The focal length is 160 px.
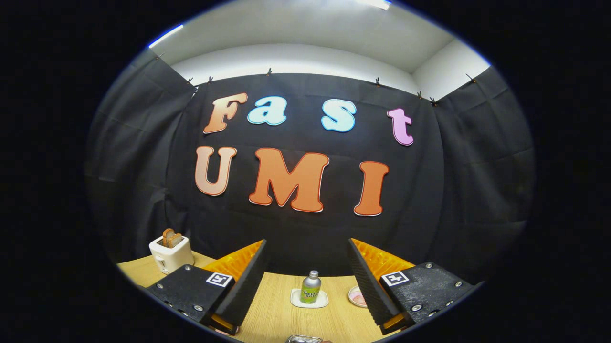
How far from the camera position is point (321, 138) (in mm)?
747

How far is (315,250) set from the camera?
0.685 metres

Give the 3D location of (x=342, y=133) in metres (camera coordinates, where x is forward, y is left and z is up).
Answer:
(0.750, -0.167, 0.260)

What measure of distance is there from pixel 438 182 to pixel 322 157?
0.727m

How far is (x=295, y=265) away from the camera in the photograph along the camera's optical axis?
67.8 cm

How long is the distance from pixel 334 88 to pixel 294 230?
3.125 feet

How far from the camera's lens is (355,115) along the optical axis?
0.768 metres

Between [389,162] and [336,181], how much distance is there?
30.9 cm

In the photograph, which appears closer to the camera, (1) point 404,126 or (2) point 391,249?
(2) point 391,249

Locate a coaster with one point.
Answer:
(322, 300)

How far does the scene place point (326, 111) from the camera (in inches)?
30.37

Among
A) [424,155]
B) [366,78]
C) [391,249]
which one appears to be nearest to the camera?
[391,249]

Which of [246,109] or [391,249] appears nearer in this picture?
[391,249]

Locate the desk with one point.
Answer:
(277, 309)

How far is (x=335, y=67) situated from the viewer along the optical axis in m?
0.950

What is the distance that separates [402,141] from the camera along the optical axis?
0.743 m

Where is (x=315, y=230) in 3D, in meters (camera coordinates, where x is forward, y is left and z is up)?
(0.697, -0.027, -0.286)

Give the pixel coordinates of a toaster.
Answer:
(171, 253)

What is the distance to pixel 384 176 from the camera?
2.351 feet

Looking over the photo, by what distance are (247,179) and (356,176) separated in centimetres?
52.6
